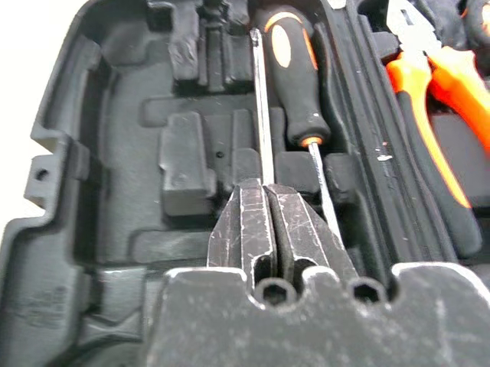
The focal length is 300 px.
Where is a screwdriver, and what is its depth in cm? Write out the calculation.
Location: (293, 66)
Edge pixels: (286, 133), (326, 123)
Apparent size = √((326 - 286)² + (133 - 123)²) = 41 px
Real size ≈ 1.9 cm
Depth = focal length · real size / apparent size = 300 · 1.9 / 41 = 13.9 cm
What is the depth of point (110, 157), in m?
0.146
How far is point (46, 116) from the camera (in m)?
0.128
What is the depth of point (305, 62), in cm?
15.2
